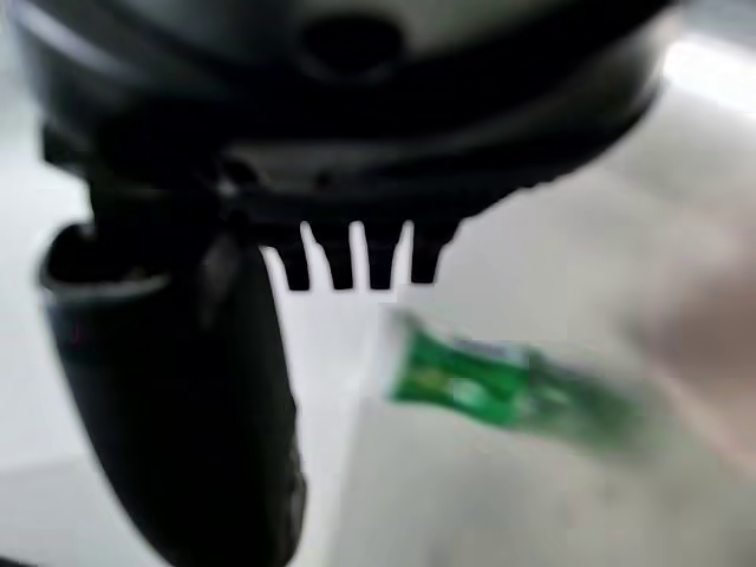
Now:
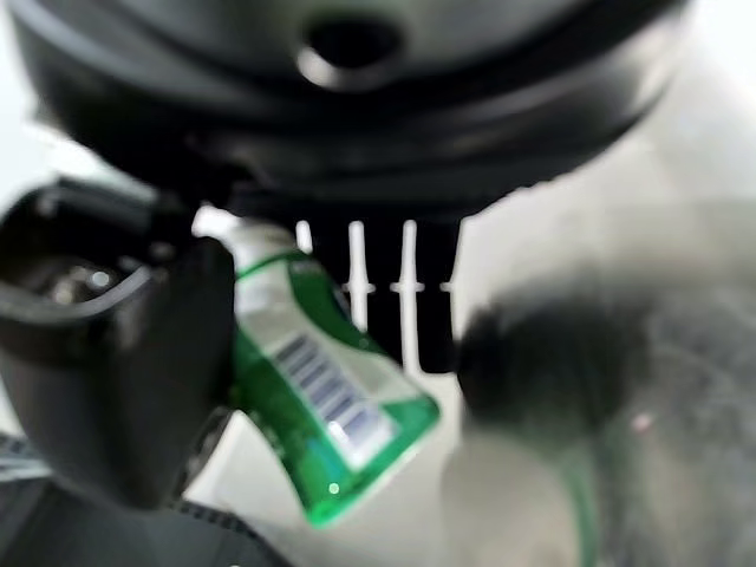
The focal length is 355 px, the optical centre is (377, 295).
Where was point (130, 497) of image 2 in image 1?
moved
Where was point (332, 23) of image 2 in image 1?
on the gripper
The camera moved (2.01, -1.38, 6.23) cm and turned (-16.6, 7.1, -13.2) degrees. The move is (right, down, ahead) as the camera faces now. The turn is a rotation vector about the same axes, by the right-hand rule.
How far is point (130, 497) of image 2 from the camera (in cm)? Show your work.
Same point in image 1: it moved, so can't triangulate
Estimated depth ~ 7.8 cm
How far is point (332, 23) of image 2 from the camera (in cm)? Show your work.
Same point in image 1: it moves with the camera, so can't triangulate
Estimated depth ~ 5.1 cm
